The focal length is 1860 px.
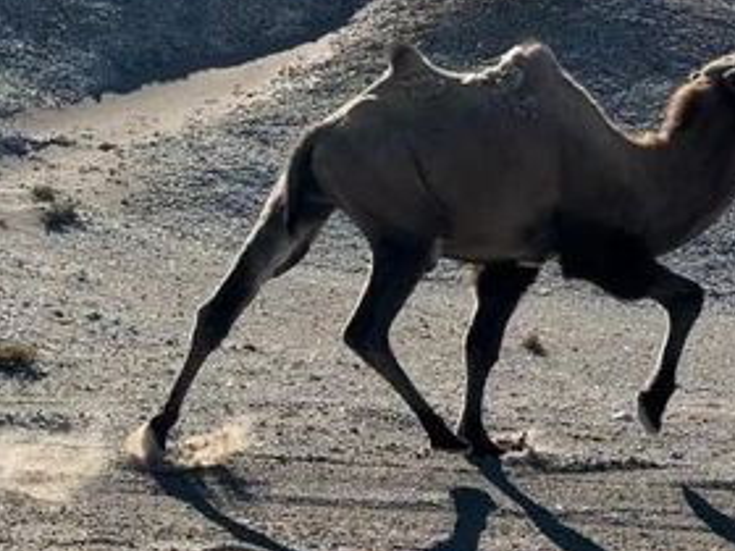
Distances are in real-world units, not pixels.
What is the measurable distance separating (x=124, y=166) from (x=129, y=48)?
986cm

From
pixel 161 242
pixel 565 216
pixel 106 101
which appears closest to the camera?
pixel 565 216

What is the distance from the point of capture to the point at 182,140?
30.5 m

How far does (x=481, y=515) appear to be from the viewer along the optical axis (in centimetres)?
1007

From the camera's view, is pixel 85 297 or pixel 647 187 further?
pixel 85 297

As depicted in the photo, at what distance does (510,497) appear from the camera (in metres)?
10.5

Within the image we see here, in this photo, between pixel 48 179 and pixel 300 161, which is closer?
pixel 300 161

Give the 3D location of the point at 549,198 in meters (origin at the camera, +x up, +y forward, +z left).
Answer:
(0.46, 11.18, -1.06)

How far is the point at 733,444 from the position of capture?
1267cm

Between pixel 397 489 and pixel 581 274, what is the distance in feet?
5.97

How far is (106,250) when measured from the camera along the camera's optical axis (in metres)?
23.6

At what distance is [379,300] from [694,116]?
7.55 ft

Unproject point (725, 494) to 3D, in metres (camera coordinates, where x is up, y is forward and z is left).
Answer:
(-1.21, 10.77, -1.96)

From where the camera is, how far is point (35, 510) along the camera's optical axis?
955cm

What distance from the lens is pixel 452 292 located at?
2359 cm

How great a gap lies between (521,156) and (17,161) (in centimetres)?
1979

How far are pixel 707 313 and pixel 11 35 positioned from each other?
60.7ft

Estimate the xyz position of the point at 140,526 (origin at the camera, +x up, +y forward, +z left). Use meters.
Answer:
(-1.26, 9.40, 1.14)

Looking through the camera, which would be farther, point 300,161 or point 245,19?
point 245,19

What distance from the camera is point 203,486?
10.3 metres

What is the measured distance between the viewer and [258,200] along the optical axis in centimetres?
2770

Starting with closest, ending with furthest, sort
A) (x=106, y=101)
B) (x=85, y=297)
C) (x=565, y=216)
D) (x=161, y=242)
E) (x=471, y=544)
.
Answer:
(x=471, y=544), (x=565, y=216), (x=85, y=297), (x=161, y=242), (x=106, y=101)

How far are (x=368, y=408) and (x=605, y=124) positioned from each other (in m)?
2.91
